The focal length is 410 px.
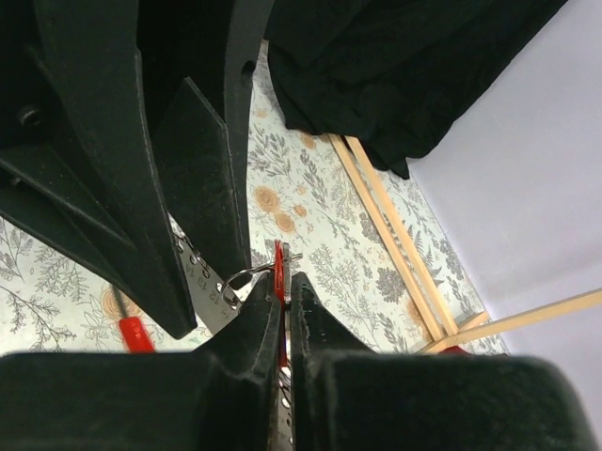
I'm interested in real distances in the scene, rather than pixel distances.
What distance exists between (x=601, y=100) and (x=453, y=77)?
0.21 m

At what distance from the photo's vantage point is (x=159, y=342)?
0.39 metres

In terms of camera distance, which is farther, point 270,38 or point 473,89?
point 473,89

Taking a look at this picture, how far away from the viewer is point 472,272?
766 mm

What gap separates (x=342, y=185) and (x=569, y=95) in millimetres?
359

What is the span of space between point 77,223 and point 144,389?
118 mm

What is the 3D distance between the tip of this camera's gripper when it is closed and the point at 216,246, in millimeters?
29

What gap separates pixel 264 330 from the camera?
0.09 meters

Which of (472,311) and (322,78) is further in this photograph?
(472,311)

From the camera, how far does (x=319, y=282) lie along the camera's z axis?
544 mm

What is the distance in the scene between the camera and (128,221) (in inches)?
4.54

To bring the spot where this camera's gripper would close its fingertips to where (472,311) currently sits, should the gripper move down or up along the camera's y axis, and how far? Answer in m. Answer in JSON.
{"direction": "down", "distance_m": 0.130}

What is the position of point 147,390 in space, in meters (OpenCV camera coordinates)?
(-0.012, 0.013, 0.032)

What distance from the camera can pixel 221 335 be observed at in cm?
8.7

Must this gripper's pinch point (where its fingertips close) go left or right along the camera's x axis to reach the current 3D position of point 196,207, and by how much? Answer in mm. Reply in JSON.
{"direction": "left", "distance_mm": 33}

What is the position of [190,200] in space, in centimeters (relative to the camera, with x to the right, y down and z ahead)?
(-4.1, -0.9, 15.0)

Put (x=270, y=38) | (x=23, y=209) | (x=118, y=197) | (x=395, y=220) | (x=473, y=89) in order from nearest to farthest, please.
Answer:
(x=118, y=197)
(x=23, y=209)
(x=270, y=38)
(x=395, y=220)
(x=473, y=89)

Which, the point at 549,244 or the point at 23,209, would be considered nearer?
the point at 23,209

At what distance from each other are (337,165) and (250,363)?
627mm

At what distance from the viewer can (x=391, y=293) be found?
61.5 cm

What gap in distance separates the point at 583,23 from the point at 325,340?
0.71 metres

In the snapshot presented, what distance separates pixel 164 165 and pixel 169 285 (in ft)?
0.16

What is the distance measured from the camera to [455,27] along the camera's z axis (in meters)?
0.59

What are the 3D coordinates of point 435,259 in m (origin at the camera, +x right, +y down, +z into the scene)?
(0.237, 0.060, 0.722)

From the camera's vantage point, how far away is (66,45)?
0.08 meters

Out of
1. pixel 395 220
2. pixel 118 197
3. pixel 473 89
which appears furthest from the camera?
pixel 473 89

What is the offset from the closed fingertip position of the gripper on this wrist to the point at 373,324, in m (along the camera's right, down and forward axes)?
(0.106, 0.117, 0.415)
